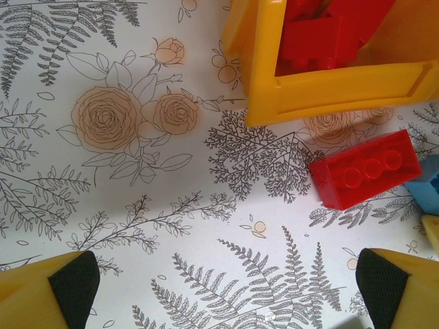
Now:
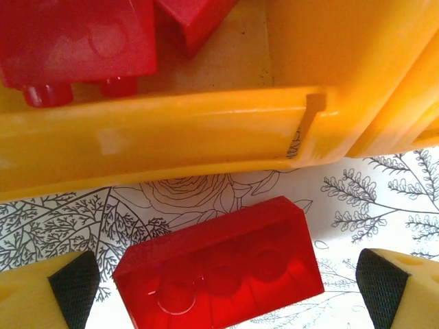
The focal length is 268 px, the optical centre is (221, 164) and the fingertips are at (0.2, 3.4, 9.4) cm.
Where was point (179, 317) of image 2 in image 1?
[354, 189]
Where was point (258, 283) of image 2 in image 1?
[387, 171]
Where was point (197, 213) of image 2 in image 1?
[338, 147]
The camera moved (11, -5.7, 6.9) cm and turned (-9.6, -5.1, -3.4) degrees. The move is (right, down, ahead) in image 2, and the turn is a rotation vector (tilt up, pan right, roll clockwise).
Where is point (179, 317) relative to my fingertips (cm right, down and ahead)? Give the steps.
Same point in image 1: (354, 189)
Lens distortion: small
Without the rotation = (354, 189) rotated by (9.6, 5.1, 3.4) degrees = (384, 153)
Disparity in x = 384 - 179 = 205 px
Pixels from centre = 384 - 221 = 163 px
Depth = (focal length * move right - pixels from centre * move ahead) / disparity = (268 * 11 - 163 * 6.9) / 205 = (2948 - 1124.7) / 205 = 1823.3 / 205 = 8.9 cm
Right of the camera = (x - centre x) * depth / focal length = (179 - 221) * 8.9 / 268 = -1.4 cm
Down from the camera = (y - centre y) * depth / focal length = (317 - 164) * 8.9 / 268 = 5.1 cm
Offset = (right, down, depth) - fingertips = (-1.4, 5.1, 8.9) - (0.2, 3.4, 9.4) = (-1.6, 1.7, -0.5) cm
If I closed now, would that point be between the fingertips? maybe
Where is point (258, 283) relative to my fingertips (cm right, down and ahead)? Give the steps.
Same point in image 1: (387, 171)
Lens distortion: small
Without the rotation = (387, 171) rotated by (9.6, 5.1, 3.4) degrees = (424, 136)
Disparity in x = 424 - 258 = 166 px
Pixels from centre = 424 - 221 = 203 px
Depth = (focal length * move right - pixels from centre * move ahead) / disparity = (268 * 11 - 203 * 6.9) / 166 = (2948 - 1400.7) / 166 = 1547.3 / 166 = 9.3 cm
Right of the camera = (x - centre x) * depth / focal length = (258 - 221) * 9.3 / 268 = 1.3 cm
Down from the camera = (y - centre y) * depth / focal length = (283 - 164) * 9.3 / 268 = 4.1 cm
Offset = (right, down, depth) - fingertips = (1.3, 4.1, 9.3) - (0.2, 3.4, 9.4) = (1.1, 0.7, -0.1) cm
If I closed now, would that point be between the fingertips? yes
